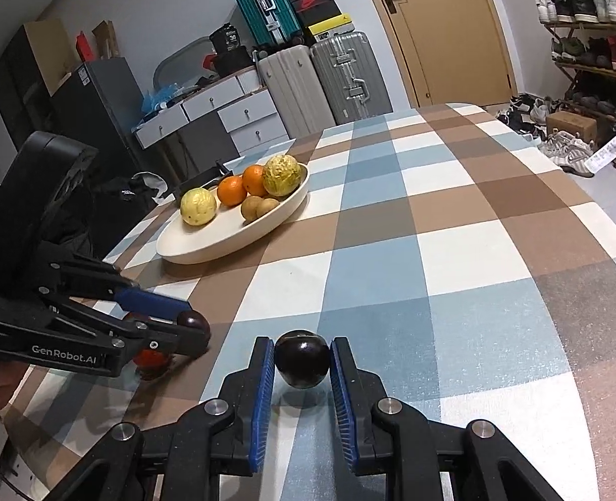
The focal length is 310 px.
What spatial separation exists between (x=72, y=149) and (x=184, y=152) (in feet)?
7.858

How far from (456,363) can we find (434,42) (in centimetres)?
240.0

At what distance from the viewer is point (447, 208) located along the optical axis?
8.96 inches

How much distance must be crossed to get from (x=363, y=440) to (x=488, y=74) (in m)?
2.610

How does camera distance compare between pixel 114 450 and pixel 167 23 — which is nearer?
pixel 114 450

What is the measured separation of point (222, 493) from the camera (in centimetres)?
10.4

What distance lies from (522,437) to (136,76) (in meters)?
2.834

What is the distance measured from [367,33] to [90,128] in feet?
6.835

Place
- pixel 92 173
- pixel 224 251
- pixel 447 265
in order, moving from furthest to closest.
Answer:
pixel 92 173, pixel 224 251, pixel 447 265

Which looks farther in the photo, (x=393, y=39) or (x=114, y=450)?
(x=393, y=39)

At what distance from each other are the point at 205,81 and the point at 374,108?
3.725 ft

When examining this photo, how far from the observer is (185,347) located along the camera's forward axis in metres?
0.180

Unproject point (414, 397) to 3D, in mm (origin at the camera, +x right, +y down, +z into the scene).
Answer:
(47, 63, 118)

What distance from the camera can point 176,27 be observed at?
5.747 ft

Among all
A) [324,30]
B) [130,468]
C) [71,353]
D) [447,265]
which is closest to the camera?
[130,468]

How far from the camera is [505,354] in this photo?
0.380ft

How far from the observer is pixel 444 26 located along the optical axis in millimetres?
1642

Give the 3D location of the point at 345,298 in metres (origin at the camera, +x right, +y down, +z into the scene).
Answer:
(0.023, 0.029, 0.188)

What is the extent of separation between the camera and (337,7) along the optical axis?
142.6 centimetres

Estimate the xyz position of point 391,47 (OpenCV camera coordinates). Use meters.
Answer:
(0.596, -1.454, 1.808)

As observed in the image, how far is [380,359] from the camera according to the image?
0.142m

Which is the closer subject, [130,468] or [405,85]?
[130,468]

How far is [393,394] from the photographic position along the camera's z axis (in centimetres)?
12.4
